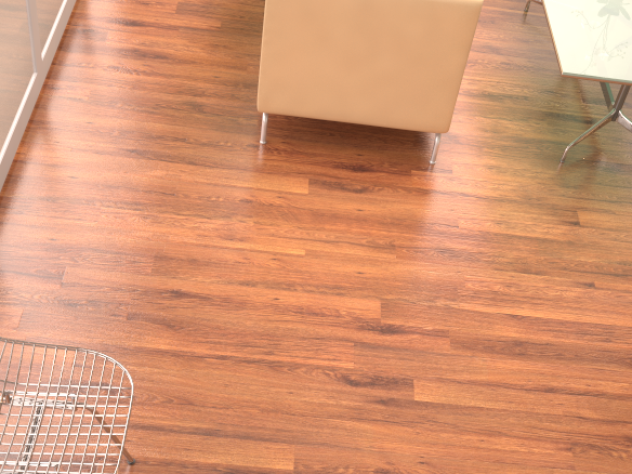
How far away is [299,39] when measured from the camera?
410cm

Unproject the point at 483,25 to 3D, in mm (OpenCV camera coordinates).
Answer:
(931, -1159, 5546)

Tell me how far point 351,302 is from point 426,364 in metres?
0.41

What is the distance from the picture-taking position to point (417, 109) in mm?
4298

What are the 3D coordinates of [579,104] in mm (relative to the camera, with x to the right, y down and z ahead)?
(1351, -669, 5042)

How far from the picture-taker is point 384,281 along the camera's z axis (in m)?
3.83

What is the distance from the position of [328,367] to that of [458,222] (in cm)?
107

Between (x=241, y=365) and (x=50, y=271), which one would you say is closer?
(x=241, y=365)

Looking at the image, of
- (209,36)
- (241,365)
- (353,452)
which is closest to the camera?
(353,452)

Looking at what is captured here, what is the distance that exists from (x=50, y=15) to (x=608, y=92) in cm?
270

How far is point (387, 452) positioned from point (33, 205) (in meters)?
1.80

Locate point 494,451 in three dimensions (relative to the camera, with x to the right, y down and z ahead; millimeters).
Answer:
(617, 739, 3235)

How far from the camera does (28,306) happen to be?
350 centimetres

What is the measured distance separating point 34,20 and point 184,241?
1242 mm

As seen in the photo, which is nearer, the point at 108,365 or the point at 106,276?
the point at 108,365

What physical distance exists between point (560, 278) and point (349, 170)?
1057 millimetres

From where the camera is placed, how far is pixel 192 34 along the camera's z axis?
5.09 m

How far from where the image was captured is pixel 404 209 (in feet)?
13.8

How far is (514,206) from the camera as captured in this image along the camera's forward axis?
432 centimetres

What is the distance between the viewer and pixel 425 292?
381 cm

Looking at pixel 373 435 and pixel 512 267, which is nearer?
pixel 373 435

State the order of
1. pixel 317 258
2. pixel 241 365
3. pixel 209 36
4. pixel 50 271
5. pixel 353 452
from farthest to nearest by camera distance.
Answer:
pixel 209 36, pixel 317 258, pixel 50 271, pixel 241 365, pixel 353 452

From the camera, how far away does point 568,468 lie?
322 cm
